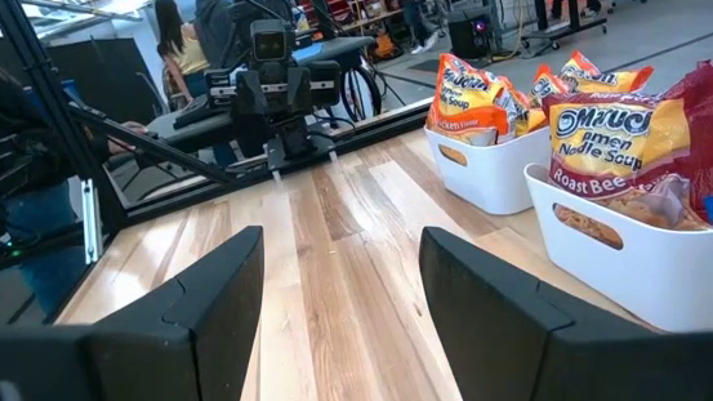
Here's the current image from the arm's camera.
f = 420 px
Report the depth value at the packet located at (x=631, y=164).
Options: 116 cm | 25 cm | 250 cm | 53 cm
25 cm
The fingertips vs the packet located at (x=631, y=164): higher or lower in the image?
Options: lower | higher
lower
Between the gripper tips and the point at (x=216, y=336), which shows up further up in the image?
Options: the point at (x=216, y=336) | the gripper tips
the gripper tips
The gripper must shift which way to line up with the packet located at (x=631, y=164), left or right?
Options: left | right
right
